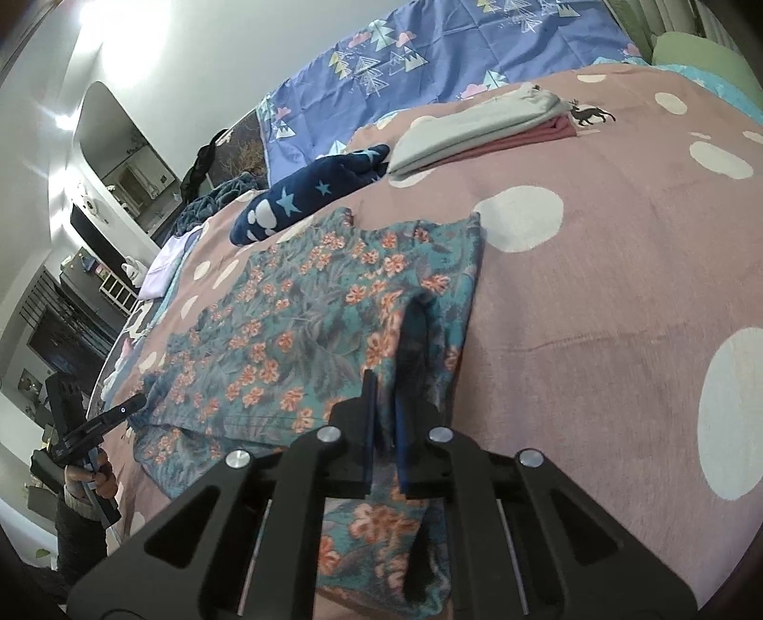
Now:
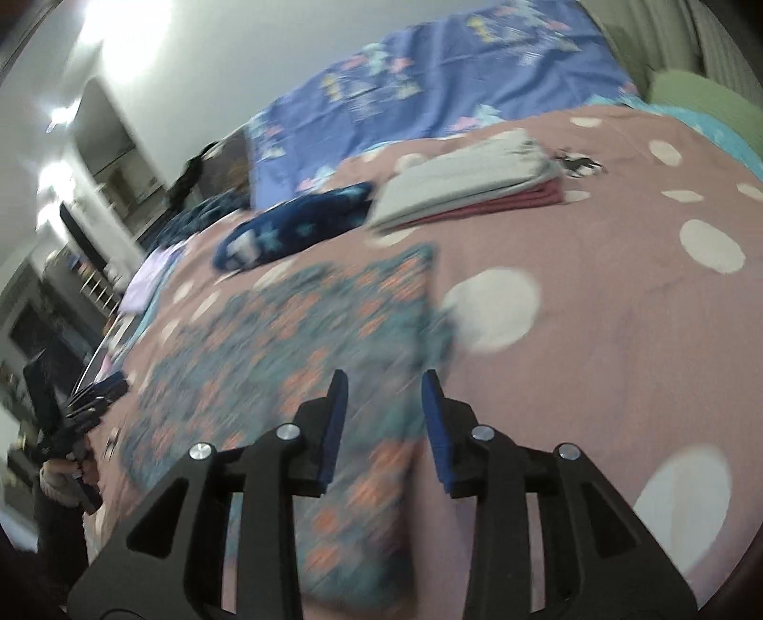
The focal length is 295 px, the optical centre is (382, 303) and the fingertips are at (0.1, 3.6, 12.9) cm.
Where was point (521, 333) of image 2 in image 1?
[552, 231]
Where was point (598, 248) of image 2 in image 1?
[615, 161]
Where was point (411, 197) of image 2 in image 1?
[429, 140]
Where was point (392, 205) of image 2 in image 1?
[411, 148]
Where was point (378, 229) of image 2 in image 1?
[399, 173]
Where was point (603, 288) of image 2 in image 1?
[625, 190]
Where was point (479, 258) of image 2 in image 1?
[500, 181]
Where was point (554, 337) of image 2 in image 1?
[586, 231]
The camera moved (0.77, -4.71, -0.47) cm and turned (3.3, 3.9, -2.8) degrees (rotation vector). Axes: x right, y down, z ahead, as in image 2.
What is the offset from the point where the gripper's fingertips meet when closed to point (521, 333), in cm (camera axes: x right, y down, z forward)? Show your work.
In image 1: (552, 231)
Lens distortion: too large to triangulate
Depth by eye ≈ 16.5 cm
Right of the camera ≈ 8.5 cm
Down from the camera ≈ 1.9 cm
Offset = (right, down, depth) - fingertips = (8.5, 1.9, 16.5) - (0.1, 3.6, 12.9) = (8.4, -1.7, 3.6) cm
Between the fingers? no
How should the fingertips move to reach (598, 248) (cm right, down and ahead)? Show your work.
In image 1: (615, 161)
Lens distortion: too large to triangulate
Depth by eye ≈ 17.1 cm
Right of the camera ≈ 15.9 cm
Down from the camera ≈ -4.0 cm
Offset = (right, down, depth) - fingertips = (15.9, -4.0, 17.1) - (0.1, 3.6, 12.9) = (15.8, -7.6, 4.2) cm
Between the fingers? no
